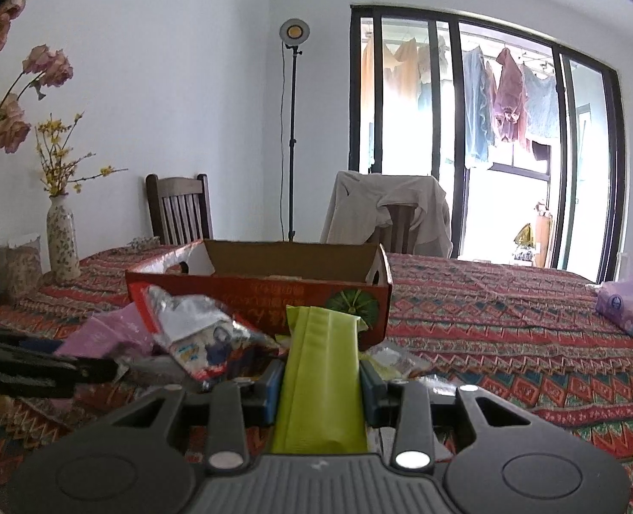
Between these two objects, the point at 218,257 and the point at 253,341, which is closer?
the point at 253,341

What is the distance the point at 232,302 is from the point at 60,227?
504 mm

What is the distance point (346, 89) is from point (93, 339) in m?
2.168

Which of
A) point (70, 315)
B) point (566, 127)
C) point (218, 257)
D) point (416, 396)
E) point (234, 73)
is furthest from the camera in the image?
point (566, 127)

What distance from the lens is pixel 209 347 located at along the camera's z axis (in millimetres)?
194

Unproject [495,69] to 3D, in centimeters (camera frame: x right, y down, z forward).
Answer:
(165.7, -184.4, 228.2)

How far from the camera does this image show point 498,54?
7.218ft

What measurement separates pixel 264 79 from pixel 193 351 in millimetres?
2191

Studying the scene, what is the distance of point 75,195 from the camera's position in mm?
675

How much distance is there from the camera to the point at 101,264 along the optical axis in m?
0.666

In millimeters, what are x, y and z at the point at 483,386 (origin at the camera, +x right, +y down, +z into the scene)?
(155, 116, 248)

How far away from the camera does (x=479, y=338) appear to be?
344mm

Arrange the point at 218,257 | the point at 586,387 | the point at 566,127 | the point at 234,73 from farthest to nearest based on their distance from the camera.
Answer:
the point at 566,127 → the point at 234,73 → the point at 218,257 → the point at 586,387

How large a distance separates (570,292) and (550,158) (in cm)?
358.3

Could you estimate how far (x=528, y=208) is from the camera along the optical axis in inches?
129.67

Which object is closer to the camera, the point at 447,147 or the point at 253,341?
the point at 253,341

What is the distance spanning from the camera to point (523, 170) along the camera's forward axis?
3195 mm

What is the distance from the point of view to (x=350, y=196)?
1.329m

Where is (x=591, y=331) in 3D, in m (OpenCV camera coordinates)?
(0.421, 0.099, 0.340)

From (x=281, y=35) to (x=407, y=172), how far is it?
1256 mm

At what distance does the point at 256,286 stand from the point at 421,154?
2.077m

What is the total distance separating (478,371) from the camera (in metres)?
0.273
